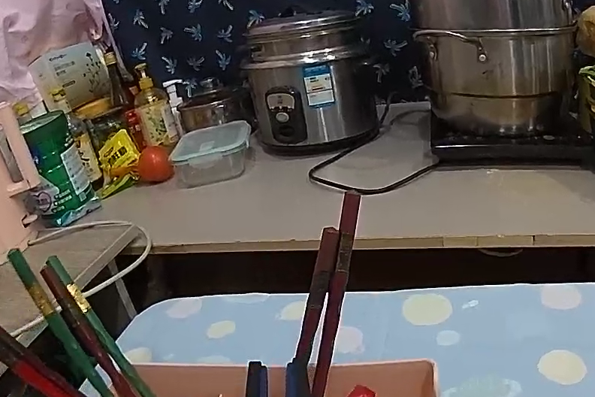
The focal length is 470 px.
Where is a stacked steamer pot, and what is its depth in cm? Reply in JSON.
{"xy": [496, 42], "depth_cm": 56.2}
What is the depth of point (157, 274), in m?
0.86
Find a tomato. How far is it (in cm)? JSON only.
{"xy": [155, 162], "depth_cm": 89.9}
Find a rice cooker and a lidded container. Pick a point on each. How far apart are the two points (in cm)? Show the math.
Rice cooker: at (309, 87), depth ≈ 78.0 cm
Lidded container: at (211, 151), depth ≈ 80.4 cm
Offset across the image ≈ 20.5 cm
Depth offset = 80.4 - 78.0 = 2.4 cm
Total distance = sqrt(offset across the image^2 + depth offset^2) = sqrt(20.5^2 + 2.4^2) = 20.6 cm
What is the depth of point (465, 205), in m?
0.58
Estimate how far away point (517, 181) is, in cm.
61.7
